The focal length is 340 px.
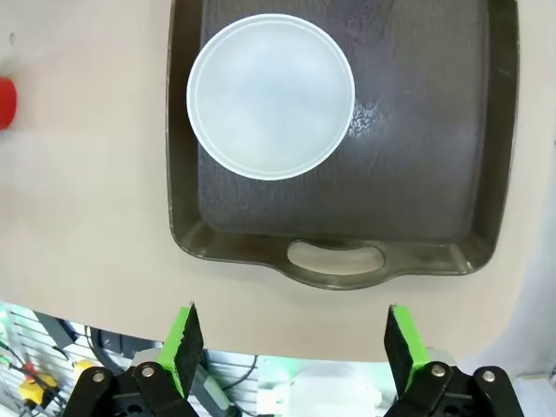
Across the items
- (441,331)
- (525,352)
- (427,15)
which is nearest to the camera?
(427,15)

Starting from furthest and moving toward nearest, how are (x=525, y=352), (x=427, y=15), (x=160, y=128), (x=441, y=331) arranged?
1. (x=525, y=352)
2. (x=441, y=331)
3. (x=160, y=128)
4. (x=427, y=15)

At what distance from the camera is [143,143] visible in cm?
28.9

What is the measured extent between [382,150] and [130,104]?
0.742 feet

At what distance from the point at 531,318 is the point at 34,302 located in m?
1.851

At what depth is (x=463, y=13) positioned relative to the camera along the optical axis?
226 millimetres

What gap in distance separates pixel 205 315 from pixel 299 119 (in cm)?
21.4

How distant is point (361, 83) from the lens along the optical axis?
0.839 feet

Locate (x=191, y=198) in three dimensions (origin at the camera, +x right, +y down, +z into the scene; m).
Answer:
(-0.076, -0.009, 0.289)

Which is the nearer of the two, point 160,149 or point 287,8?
point 287,8

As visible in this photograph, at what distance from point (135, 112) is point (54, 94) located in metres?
0.106

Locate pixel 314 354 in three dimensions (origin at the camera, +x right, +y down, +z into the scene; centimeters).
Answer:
(3.8, 15.4, 33.3)

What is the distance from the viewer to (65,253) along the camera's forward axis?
0.331m

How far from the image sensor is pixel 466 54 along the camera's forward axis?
23.7cm

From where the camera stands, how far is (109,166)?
29.8 cm

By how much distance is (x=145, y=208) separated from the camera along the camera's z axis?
30.6 centimetres

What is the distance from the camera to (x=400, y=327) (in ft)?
0.371

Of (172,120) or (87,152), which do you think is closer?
(172,120)

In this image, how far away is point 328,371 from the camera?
49.3 cm

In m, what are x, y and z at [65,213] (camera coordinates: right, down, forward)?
(-0.230, 0.004, 0.317)

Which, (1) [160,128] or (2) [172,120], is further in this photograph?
(1) [160,128]

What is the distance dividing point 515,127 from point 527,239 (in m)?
0.125

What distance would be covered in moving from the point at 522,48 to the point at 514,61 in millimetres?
43
